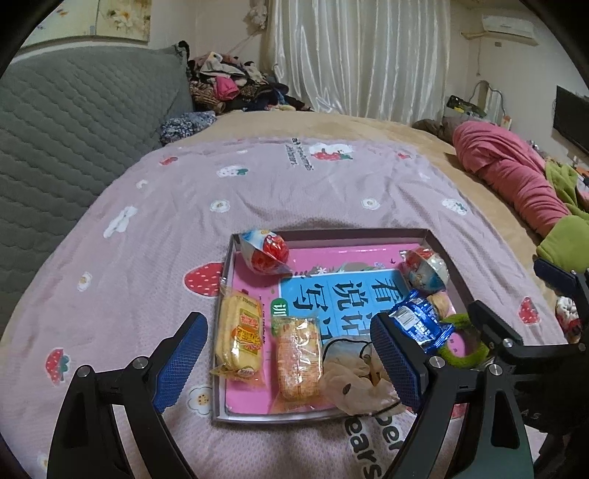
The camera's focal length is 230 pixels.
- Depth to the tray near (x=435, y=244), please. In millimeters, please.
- about 301 mm
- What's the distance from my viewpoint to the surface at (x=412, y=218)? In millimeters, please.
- about 370 mm
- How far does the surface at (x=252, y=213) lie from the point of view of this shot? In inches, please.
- about 14.5 in
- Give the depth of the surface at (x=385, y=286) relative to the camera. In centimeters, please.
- about 27.5 cm
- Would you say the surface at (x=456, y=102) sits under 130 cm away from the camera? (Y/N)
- N
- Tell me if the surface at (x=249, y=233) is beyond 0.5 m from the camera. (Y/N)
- N
